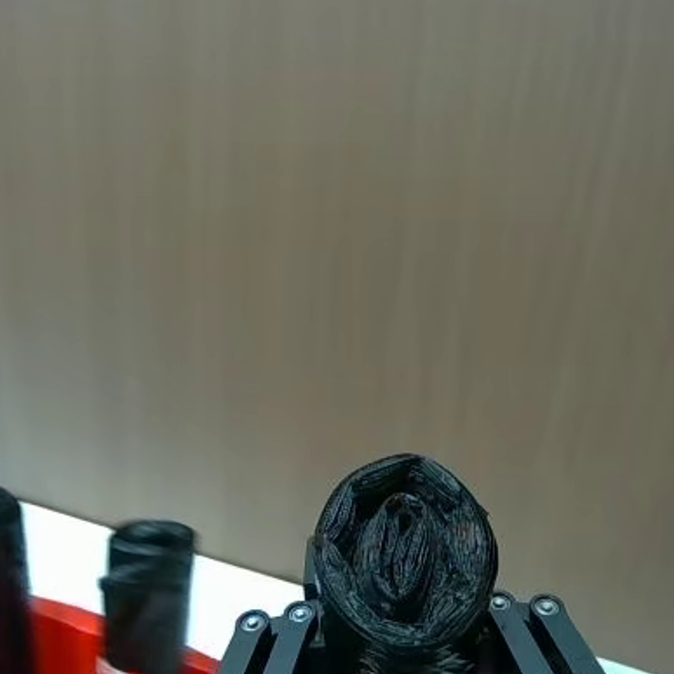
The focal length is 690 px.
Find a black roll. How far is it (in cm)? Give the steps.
Location: (147, 582)
Edges: (104, 635), (182, 641)
Size in pixels = sqrt((182 - 104)**2 + (641 - 635)**2) = 78 px
Physical size ~ 4.0 cm
Distance = focal length * physical size / size in pixels = 690 * 4.0 / 78 = 35.4 cm
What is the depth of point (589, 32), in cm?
38.7
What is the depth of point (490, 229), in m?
0.440
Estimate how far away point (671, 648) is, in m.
0.498
